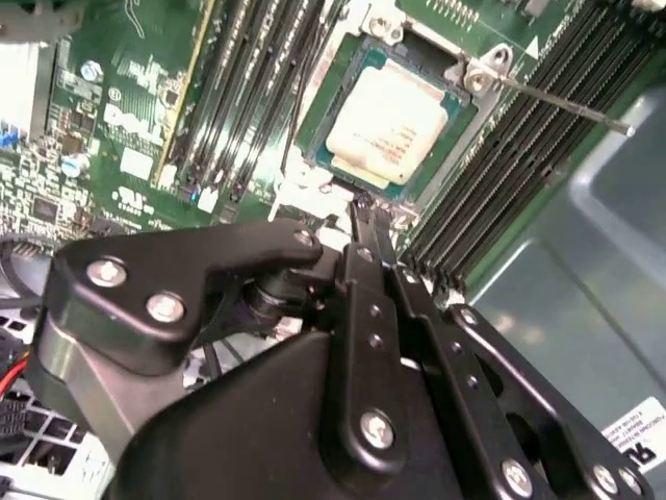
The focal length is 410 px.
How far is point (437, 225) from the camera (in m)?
0.21
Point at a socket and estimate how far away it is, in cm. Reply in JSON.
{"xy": [308, 185], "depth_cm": 19.3}
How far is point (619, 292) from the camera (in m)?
0.15
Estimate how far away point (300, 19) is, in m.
0.16
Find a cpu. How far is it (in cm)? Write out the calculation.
Position in the image: (388, 128)
Endpoints: (362, 169), (416, 77)
Size in pixels = sqrt((416 - 362)**2 + (169 - 77)**2) = 107 px
Actual size ~ 4.4 cm
Depth = focal length * actual size / size in pixels = 410 * 4.4 / 107 = 16.9 cm
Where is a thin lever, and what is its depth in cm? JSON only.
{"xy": [562, 103], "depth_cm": 13.1}
